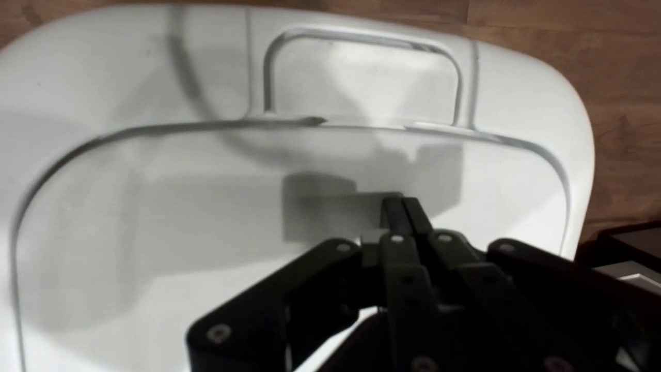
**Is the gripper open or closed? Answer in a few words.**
It is closed.

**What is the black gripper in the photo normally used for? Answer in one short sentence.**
It is used for grasping and moving objects.

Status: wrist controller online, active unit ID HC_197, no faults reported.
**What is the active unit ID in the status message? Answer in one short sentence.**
The active unit ID is HC_197.

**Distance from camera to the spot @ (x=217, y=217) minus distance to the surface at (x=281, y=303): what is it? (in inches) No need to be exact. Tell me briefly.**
3 inches more distance.

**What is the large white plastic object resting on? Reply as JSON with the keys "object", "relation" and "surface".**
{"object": "large white plastic object", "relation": "on", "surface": "brown wooden floor"}

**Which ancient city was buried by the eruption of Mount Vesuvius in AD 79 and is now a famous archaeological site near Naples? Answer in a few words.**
Pompeii

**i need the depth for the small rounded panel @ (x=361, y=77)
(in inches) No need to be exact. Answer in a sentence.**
Its depth is about 6 inches.

